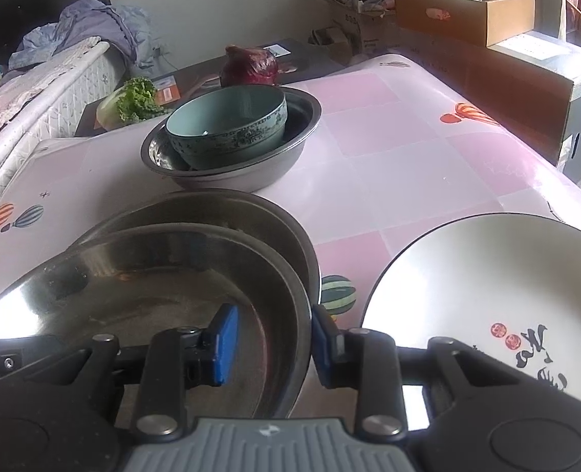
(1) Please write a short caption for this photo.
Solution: Robot gripper among bowls on a table
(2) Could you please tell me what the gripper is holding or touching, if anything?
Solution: The black gripper appears to be at the rim of a large, dark grey metal bowl.
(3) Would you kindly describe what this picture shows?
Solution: A black gripper is in front of several bowls and a white dish with a red and black pattern on a pale pink patterned surface, with various other items in the background.
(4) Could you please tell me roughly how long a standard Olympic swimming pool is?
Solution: 50 metres
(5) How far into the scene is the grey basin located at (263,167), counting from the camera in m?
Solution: ~0.297 m
